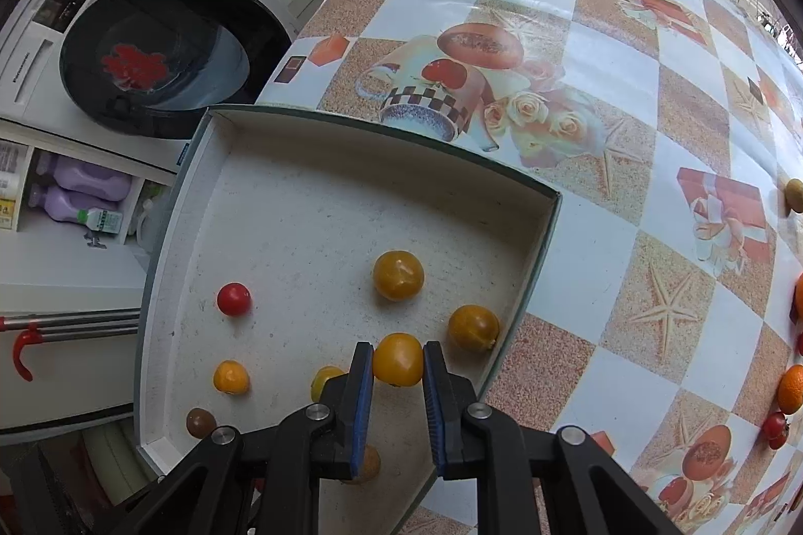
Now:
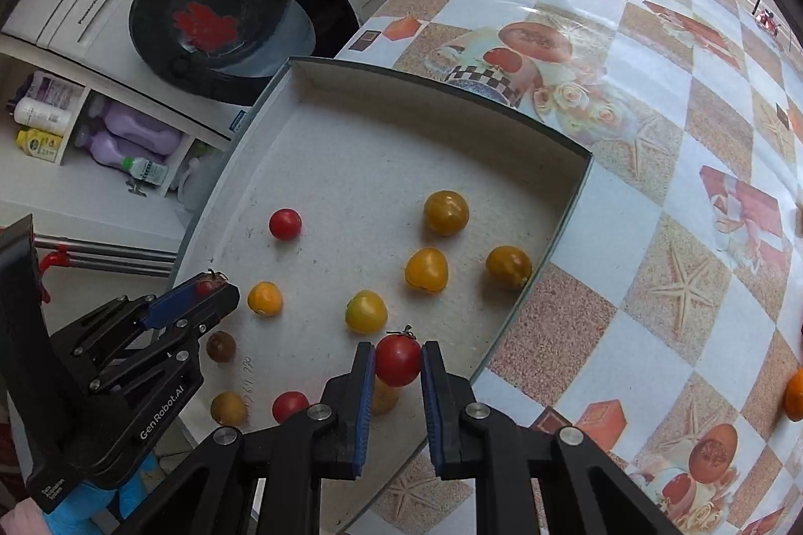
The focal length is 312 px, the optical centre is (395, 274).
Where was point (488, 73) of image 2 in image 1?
[430, 92]
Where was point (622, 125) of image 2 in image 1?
[588, 136]
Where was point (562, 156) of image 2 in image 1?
[523, 193]
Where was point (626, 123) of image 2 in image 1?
[592, 133]
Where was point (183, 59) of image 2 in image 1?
[121, 101]
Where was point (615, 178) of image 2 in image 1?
[585, 202]
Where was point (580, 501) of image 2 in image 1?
on the gripper
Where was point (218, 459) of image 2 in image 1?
on the gripper
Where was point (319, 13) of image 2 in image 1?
[248, 35]
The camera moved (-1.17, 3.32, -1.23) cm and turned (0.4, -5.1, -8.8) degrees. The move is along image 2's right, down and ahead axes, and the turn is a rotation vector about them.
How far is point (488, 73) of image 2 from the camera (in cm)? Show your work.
Same point in image 1: (430, 92)
Lens distortion: too large to triangulate
Depth ≈ 16.3 cm
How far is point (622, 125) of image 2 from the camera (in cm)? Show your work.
Same point in image 1: (588, 136)
Lens distortion: too large to triangulate
Depth ≈ 13.2 cm
